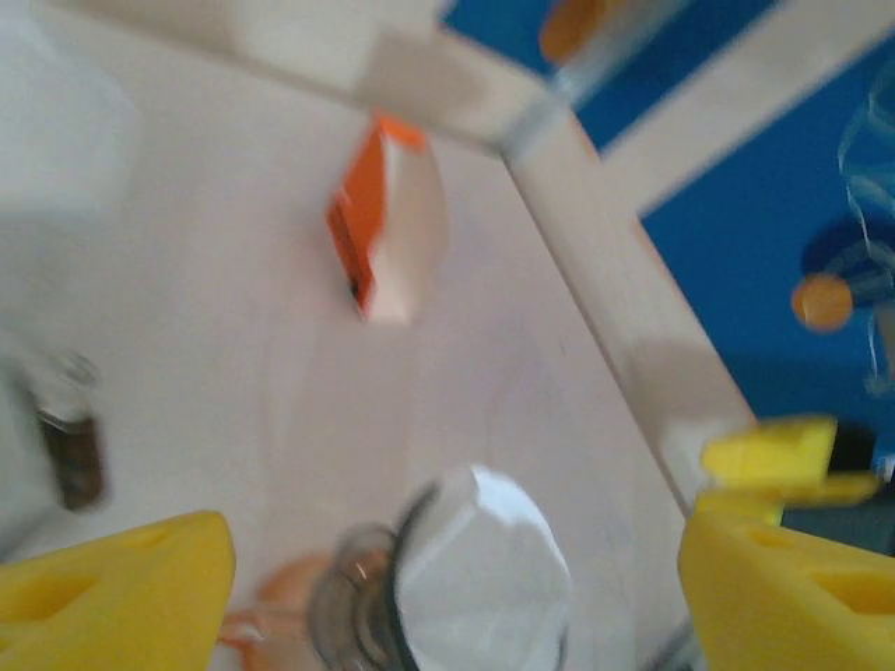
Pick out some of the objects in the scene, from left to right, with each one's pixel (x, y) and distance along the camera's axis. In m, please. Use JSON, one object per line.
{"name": "small brown glass bottle", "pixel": [70, 432], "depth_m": 0.244}
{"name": "orange plastic object", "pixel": [271, 635], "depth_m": 0.264}
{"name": "orange and white box", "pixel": [388, 217], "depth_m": 0.464}
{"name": "orange plastic object", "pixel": [821, 302], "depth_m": 0.658}

